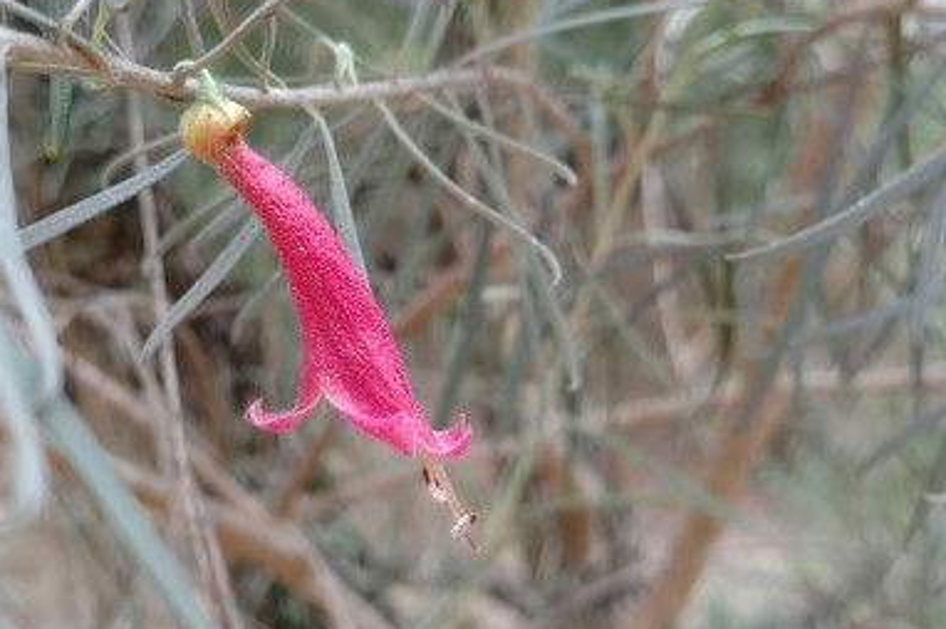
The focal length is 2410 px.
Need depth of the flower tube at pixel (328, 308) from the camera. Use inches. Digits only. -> 6.3
